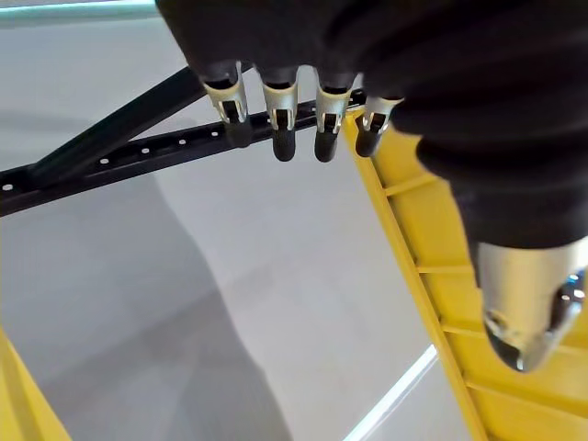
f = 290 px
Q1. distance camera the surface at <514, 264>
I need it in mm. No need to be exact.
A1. 84 millimetres

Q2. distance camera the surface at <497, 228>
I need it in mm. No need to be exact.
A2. 79 millimetres

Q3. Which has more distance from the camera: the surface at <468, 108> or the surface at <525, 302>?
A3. the surface at <525, 302>

